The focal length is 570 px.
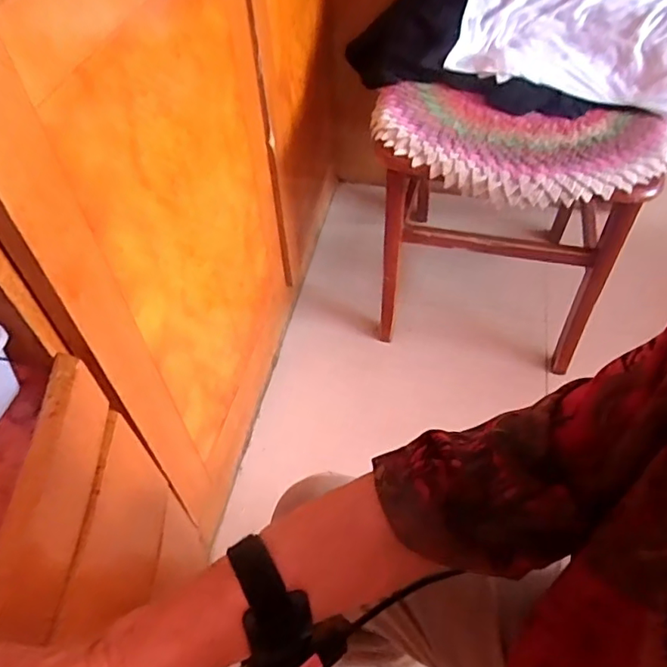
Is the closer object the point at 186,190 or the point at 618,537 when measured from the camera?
the point at 618,537

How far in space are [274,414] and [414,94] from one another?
560 mm

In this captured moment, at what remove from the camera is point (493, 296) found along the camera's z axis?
105.1cm

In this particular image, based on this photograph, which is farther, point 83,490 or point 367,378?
point 367,378

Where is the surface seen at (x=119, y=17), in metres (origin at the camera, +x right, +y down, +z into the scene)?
(-0.166, -0.246, 0.463)

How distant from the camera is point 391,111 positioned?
0.779 meters

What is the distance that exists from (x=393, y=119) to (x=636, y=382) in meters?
0.609

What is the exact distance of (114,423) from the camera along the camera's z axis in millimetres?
534

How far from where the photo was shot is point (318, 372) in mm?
1041

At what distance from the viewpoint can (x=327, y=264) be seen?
1.130 meters

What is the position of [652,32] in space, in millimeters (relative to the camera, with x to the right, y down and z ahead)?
(415, -392, 747)

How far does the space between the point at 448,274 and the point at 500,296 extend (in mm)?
104

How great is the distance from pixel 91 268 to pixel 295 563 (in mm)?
296

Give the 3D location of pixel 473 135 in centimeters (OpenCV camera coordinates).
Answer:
(18.3, -25.7, 74.9)

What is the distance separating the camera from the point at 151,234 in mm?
560

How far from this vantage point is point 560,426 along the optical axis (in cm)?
26.3

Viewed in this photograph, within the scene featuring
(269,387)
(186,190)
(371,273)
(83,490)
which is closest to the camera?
(83,490)

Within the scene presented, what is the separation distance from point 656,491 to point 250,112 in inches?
25.16

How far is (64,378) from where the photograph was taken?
46.6 centimetres

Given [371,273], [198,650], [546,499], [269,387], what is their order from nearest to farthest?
[546,499] < [198,650] < [269,387] < [371,273]

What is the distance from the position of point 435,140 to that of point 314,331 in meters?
0.436

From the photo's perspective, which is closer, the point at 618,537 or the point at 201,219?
the point at 618,537

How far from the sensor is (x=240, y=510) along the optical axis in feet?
2.784
